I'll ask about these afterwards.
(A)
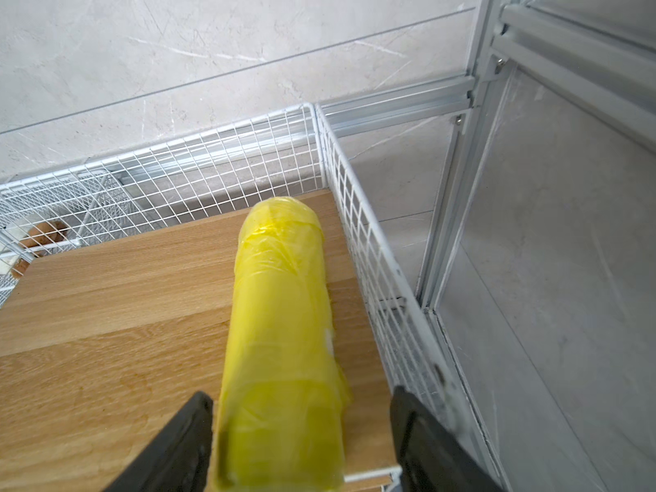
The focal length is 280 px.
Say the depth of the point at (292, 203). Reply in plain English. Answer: The estimated depth of the point at (292, 203) from the camera is 166 mm.
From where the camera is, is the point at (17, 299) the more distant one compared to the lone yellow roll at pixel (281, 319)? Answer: yes
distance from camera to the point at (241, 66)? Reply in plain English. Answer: From the lens, the point at (241, 66) is about 283 mm away.
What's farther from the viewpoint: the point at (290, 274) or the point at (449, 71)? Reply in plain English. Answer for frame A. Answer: Between the point at (290, 274) and the point at (449, 71), the more distant from the lens is the point at (449, 71).
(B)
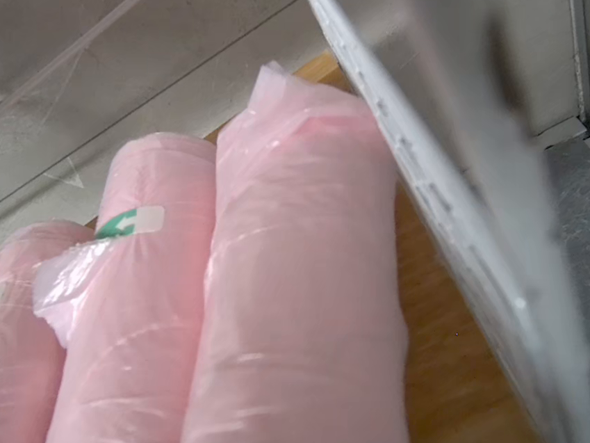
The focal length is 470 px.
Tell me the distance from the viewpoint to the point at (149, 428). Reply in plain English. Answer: The range from the camera to the point at (149, 428) is 106 mm.
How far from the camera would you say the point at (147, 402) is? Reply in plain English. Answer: The range from the camera to the point at (147, 402) is 109 mm.
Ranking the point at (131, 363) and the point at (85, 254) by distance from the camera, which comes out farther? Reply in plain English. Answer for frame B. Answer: Comparing the point at (85, 254) and the point at (131, 363), the more distant object is the point at (85, 254).
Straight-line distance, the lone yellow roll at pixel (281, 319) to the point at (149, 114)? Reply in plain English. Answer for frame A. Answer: The estimated distance from the point at (149, 114) to the lone yellow roll at pixel (281, 319) is 313 mm.
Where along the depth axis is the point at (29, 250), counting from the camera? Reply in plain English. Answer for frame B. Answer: The distance from the camera to the point at (29, 250) is 186 mm.
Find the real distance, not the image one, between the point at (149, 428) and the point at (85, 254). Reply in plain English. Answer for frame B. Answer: Taking depth into account, the point at (149, 428) and the point at (85, 254) are 61 mm apart.
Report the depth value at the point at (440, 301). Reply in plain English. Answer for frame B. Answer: The camera is separated from the point at (440, 301) by 128 mm.
